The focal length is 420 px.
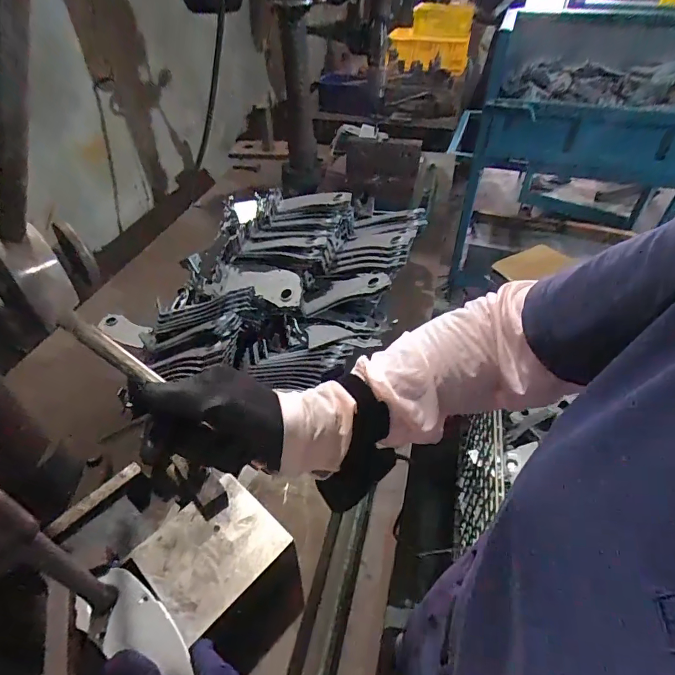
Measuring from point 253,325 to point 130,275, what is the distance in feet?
1.624

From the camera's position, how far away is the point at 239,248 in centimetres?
84.3

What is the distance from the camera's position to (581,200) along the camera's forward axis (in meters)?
2.492

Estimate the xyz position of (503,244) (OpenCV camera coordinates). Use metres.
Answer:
(0.816, -0.458, 2.057)

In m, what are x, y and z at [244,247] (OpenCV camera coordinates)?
(-0.187, -0.182, 0.841)

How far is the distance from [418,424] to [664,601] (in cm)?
18.4

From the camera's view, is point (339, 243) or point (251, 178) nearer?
point (339, 243)

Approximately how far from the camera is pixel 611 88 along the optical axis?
59.47 inches

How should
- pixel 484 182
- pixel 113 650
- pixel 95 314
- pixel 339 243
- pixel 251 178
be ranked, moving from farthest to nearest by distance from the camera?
pixel 484 182 → pixel 251 178 → pixel 95 314 → pixel 339 243 → pixel 113 650

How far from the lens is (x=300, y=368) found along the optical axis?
72.6 centimetres

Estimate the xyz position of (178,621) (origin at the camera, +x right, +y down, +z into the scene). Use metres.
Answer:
(-0.148, 0.266, 0.392)

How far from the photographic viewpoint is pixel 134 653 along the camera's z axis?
369 millimetres

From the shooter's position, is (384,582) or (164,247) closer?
(384,582)

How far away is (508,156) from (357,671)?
63.60 inches

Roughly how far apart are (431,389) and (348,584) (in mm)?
310

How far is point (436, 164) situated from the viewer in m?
1.396

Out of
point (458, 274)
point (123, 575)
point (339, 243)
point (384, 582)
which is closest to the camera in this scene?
point (123, 575)

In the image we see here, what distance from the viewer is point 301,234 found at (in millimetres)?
863

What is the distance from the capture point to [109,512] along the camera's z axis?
1.673 ft

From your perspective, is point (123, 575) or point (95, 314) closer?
point (123, 575)

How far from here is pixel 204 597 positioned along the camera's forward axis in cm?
40.3

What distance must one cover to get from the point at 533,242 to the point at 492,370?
2.073 meters

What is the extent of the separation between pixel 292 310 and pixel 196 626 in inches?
19.75
